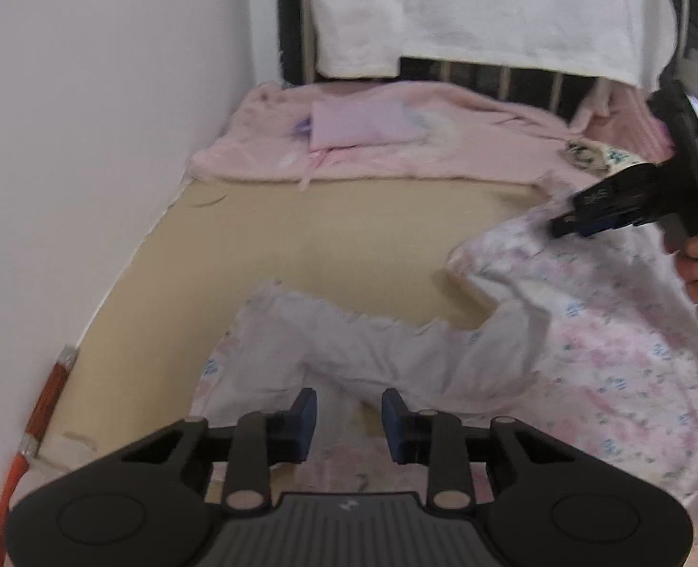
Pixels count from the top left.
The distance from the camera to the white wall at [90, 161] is 21.6 cm.
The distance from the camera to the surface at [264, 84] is 55.8 cm.
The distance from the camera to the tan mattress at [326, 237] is 29.6 cm.
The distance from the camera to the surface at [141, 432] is 15.8 cm.
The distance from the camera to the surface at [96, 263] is 23.6 cm.
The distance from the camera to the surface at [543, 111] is 59.4 cm.
